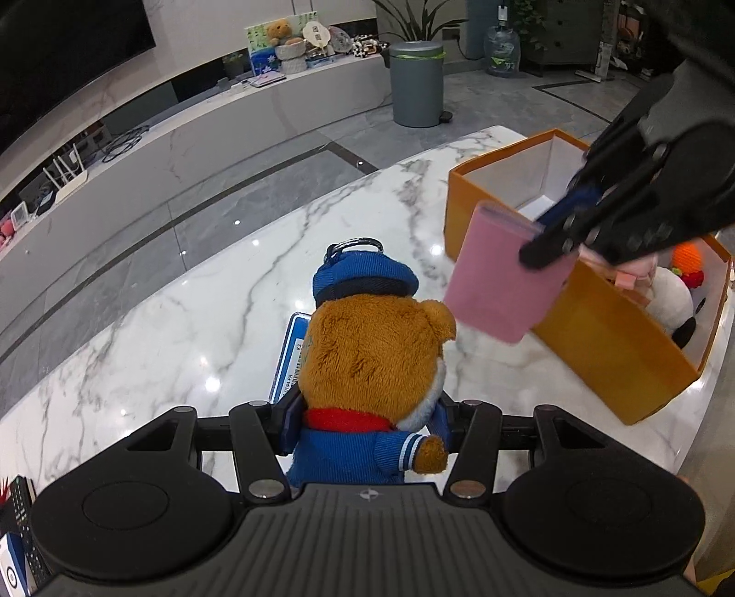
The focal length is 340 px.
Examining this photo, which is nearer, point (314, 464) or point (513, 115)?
point (314, 464)

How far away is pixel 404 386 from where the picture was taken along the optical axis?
0.109 meters

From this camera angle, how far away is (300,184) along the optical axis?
1.242m

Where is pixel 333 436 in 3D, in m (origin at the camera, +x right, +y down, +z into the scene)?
(-0.012, 0.042, 0.106)

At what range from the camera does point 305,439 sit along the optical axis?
0.110 metres

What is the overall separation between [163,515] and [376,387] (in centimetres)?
7.5

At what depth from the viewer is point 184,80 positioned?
120.1 centimetres

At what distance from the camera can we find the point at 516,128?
139.9 centimetres

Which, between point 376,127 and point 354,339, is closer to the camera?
point 354,339

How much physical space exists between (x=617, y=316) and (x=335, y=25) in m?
1.932

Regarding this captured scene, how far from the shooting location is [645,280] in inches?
10.09

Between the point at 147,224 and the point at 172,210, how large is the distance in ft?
0.452

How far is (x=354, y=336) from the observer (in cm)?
11.7

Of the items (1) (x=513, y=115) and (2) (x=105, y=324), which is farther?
(1) (x=513, y=115)

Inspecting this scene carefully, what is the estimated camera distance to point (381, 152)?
132.5 cm

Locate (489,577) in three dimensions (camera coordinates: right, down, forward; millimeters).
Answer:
(18, 41, 37)

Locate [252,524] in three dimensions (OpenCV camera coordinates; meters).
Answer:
(-0.021, 0.039, 0.050)

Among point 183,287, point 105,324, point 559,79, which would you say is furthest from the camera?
point 559,79

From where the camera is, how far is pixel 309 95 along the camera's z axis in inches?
54.37

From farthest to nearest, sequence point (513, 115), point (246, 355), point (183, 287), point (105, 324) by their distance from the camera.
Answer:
point (513, 115) > point (105, 324) > point (183, 287) > point (246, 355)

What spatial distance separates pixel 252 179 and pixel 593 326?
1380mm

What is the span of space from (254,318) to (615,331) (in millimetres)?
364

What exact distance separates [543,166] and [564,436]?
449 millimetres
